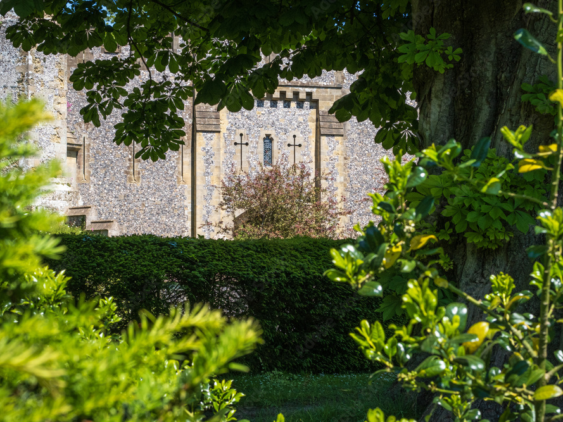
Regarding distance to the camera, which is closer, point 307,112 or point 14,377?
point 14,377

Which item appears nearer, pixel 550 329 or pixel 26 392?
pixel 26 392

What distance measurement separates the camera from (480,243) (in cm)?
463

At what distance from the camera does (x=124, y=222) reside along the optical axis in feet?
109

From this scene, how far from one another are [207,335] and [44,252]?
0.30 meters

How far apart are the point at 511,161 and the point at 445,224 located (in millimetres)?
448

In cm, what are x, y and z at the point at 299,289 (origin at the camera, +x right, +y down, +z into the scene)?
(18, 78, 935)

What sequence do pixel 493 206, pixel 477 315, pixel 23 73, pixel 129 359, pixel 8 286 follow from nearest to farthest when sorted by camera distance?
1. pixel 129 359
2. pixel 8 286
3. pixel 493 206
4. pixel 477 315
5. pixel 23 73

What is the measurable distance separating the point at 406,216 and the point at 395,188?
0.43ft

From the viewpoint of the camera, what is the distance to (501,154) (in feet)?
15.9

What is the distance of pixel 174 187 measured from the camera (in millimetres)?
33410

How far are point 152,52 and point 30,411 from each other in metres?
8.78

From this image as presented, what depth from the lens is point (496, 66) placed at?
5.19 m

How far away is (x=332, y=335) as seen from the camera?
9.62 meters

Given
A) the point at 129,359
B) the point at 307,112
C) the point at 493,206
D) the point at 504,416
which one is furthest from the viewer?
the point at 307,112

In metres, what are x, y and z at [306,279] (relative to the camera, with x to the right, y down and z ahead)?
(0.25, 0.69, 9.49)

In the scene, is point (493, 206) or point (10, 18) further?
point (10, 18)

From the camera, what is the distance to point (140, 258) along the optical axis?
8.77 m

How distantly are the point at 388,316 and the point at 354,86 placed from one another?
133 inches

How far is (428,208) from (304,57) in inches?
224

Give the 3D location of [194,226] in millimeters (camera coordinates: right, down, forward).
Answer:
(-2982, 522, 32566)

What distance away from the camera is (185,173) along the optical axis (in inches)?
1318

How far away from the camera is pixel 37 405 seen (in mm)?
1485
